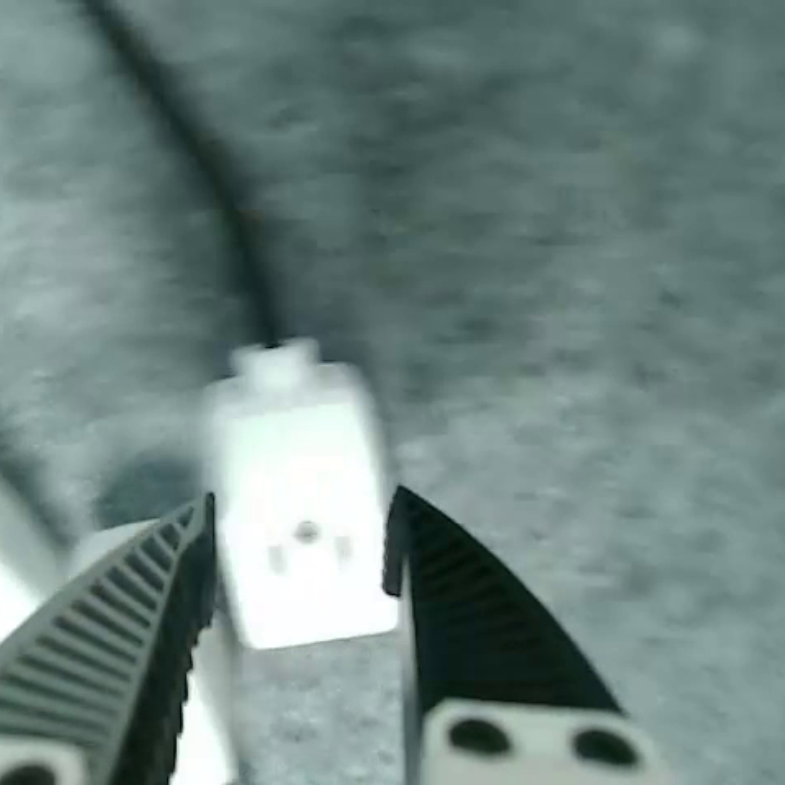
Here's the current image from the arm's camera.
A scanner reads this picture one horizontal line at a time, beginning with the bottom line. Which of the grey felt or the white plug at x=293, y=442 does it reach first? The white plug
Which side of the photo is the grey felt on, right or left? Right
If the goal is to get the grey felt farther from the photo's vertical midline, should I tap its left or right side? Left
